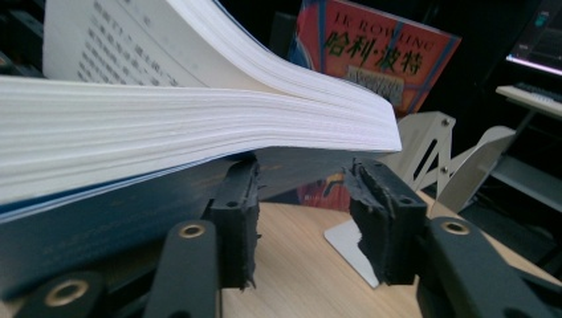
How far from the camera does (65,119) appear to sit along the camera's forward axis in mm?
81

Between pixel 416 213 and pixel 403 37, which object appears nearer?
pixel 416 213

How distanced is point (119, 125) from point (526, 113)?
198.7 cm

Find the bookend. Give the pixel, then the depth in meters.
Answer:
(430, 151), 0.375 meters

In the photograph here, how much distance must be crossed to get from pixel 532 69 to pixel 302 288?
1.82 metres

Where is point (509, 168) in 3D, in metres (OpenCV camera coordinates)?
(1.300, 0.051, 1.613)

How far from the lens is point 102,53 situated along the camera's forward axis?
0.14 metres

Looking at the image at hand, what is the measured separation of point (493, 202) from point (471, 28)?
107.9 cm

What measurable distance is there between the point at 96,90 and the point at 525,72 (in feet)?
6.45

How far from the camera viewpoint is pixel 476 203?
1831 millimetres

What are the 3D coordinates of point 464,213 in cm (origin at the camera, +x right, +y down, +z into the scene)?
(109.7, 32.1, 169.4)

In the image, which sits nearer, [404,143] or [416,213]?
[416,213]

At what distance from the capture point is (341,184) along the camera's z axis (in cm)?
38.3

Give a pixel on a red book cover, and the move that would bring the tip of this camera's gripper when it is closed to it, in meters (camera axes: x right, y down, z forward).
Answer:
(371, 54), offset (0.084, -0.114, 0.176)

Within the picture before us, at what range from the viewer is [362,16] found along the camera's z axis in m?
0.27

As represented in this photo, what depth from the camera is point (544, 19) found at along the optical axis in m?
1.40

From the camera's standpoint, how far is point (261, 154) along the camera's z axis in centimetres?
10.7

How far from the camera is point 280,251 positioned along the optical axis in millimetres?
311

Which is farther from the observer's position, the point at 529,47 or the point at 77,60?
the point at 529,47
